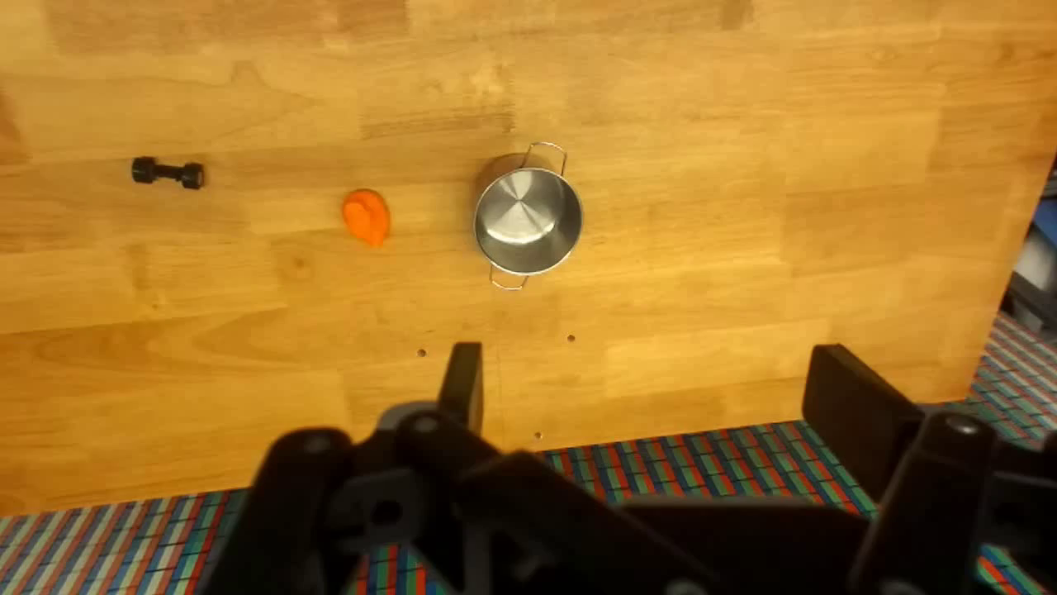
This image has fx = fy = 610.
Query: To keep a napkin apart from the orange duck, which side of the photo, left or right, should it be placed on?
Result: Right
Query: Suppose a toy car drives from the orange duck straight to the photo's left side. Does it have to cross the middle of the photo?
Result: No
